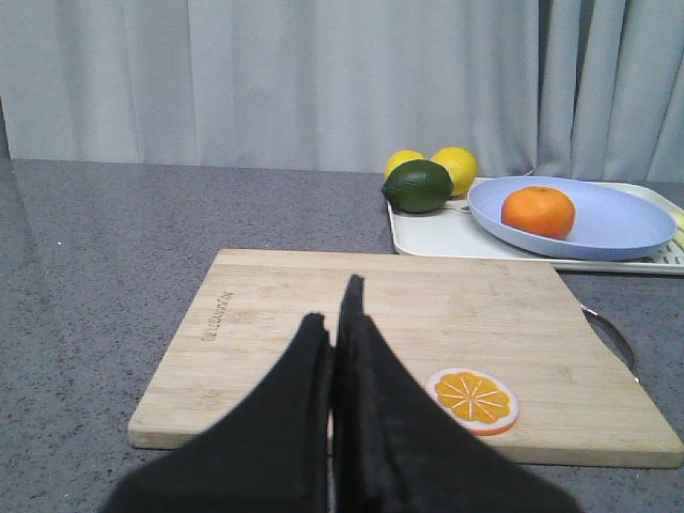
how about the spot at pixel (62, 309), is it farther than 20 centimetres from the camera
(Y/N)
Y.

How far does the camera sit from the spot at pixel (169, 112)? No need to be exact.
80 centimetres.

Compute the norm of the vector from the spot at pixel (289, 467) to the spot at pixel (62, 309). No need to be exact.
46 centimetres.

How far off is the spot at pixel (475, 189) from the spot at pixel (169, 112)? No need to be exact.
47 centimetres.

